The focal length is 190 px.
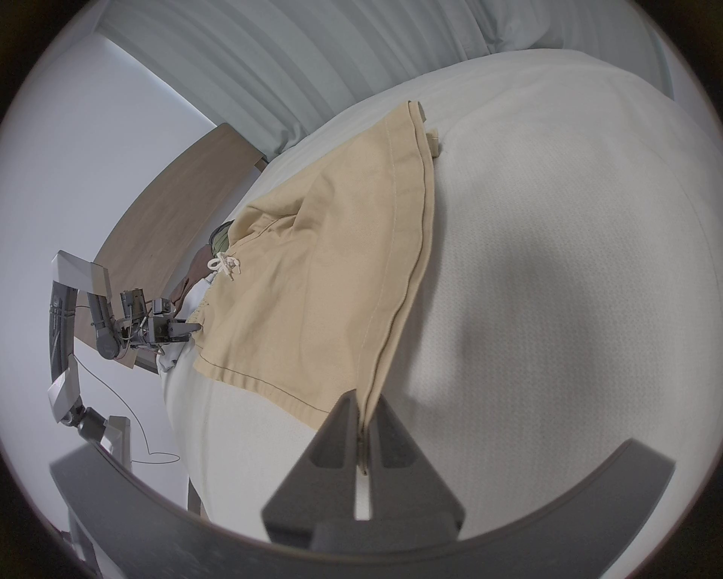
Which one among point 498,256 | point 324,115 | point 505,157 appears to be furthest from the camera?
point 324,115

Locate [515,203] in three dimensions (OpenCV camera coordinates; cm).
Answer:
(9.6, -5.4, 9.5)

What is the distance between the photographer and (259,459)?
115 millimetres

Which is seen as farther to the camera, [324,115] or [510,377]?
[324,115]

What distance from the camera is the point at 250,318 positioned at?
0.582 feet

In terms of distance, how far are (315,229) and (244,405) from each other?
181mm

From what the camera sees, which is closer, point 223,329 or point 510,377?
point 510,377

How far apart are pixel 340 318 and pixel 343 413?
5.9 cm

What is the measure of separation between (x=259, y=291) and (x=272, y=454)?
0.146 metres

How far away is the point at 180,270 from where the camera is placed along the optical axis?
0.762 meters

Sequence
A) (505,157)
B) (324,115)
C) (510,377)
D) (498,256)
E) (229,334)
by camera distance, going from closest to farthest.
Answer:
(510,377) < (498,256) < (505,157) < (229,334) < (324,115)

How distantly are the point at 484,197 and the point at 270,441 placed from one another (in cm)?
23.4

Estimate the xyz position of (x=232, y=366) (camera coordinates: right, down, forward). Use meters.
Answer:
(-0.129, 0.077, 0.169)

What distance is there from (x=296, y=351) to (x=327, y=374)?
0.037 meters

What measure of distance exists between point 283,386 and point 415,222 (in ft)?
0.462

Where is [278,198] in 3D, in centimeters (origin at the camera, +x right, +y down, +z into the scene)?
(-10.0, -11.2, 21.5)

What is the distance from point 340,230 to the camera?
134 mm

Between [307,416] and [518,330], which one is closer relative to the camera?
[518,330]

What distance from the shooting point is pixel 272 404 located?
131 millimetres

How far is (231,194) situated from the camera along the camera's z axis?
99.4 cm

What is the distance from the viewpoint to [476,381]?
75 millimetres

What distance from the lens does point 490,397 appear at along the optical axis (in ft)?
0.224

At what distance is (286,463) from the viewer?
104 millimetres
